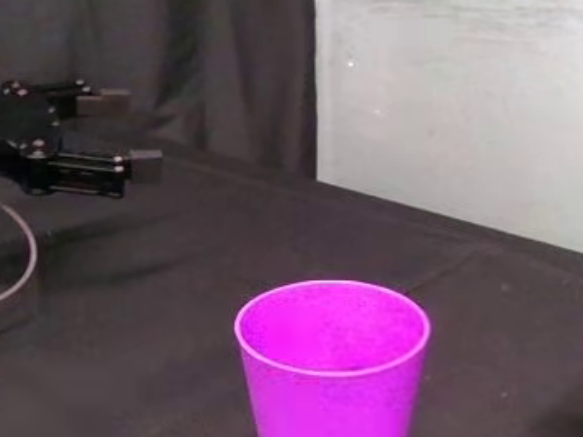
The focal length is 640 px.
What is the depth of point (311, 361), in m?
0.25
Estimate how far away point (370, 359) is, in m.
0.25
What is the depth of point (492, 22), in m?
0.76
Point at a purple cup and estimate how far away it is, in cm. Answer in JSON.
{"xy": [331, 349], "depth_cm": 25.0}
